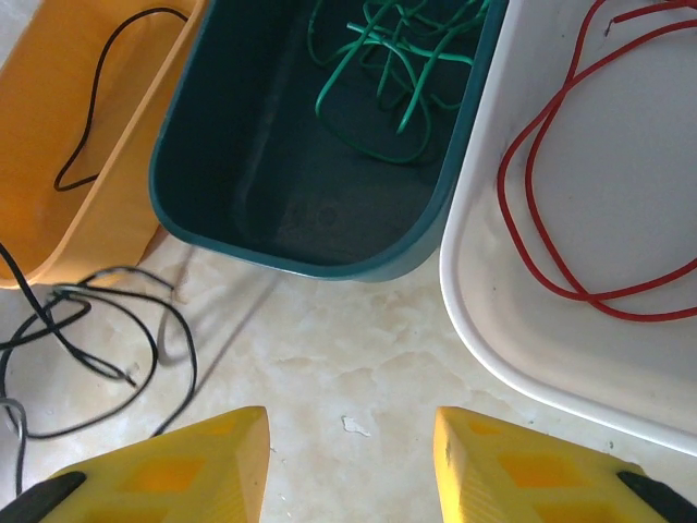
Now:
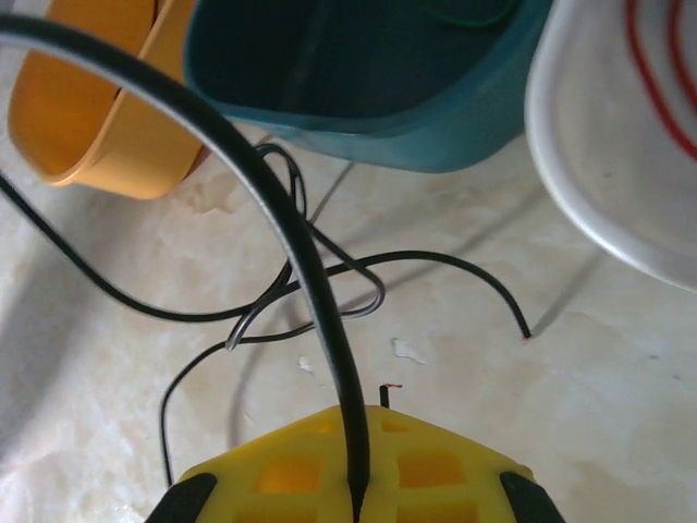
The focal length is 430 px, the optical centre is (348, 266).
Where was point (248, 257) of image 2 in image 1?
[206, 345]
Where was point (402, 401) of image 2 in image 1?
[353, 468]
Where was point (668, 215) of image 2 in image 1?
[534, 319]
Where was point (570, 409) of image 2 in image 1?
hidden
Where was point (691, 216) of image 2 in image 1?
[547, 320]
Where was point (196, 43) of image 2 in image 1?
[162, 171]
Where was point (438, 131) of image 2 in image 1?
[377, 273]
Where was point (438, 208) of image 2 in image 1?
[372, 307]
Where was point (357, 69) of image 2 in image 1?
[299, 184]
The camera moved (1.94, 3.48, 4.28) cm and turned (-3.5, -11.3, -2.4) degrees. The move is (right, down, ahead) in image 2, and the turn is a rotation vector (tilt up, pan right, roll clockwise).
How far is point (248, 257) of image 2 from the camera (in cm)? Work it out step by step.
In image 1: (206, 345)
Lens distortion: small
With the camera's turn undone = (206, 345) rotated by (3.5, 11.3, 2.4) degrees = (294, 311)
Disparity in y = 311 − 257 = 54 px
Pixels from centre = 311 − 266 = 45 px
Depth = (focal length × move down − pixels from centre × move ahead) ÷ disparity = (430 × 3.48 − 45 × 4.28) ÷ 54 = (1496.4 − 192.6) ÷ 54 = 1303.8 ÷ 54 = 24.1 cm
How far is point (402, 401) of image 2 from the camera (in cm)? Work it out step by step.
In image 1: (353, 468)
Lens distortion: small
With the camera's turn undone = (353, 468) rotated by (3.5, 11.3, 2.4) degrees = (430, 442)
Disparity in y = 442 − 401 = 41 px
Pixels from centre = 442 − 266 = 176 px
Depth = (focal length × move down − pixels from centre × move ahead) ÷ disparity = (430 × 3.48 − 176 × 4.28) ÷ 41 = (1496.4 − 753.28) ÷ 41 = 743.12 ÷ 41 = 18.1 cm
